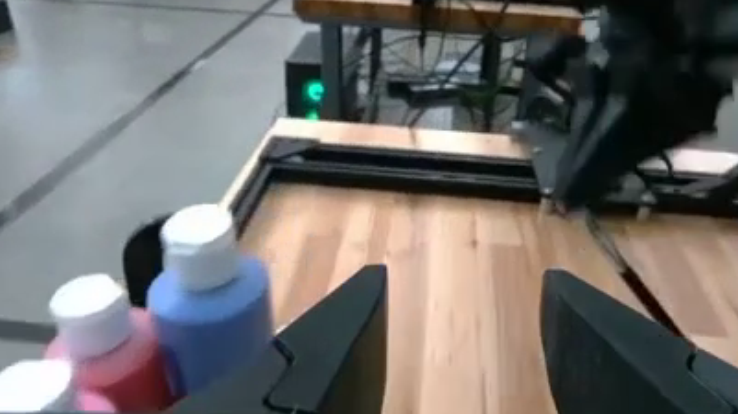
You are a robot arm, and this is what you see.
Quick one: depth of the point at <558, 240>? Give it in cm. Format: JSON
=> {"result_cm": 60.4}
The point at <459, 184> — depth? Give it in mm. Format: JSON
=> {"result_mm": 677}
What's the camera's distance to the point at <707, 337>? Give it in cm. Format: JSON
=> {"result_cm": 47.9}
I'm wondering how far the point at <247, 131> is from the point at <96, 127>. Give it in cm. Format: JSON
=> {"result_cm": 71.3}
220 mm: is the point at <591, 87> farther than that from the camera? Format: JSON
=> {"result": true}
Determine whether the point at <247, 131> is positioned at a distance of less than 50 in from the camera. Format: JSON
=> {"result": false}
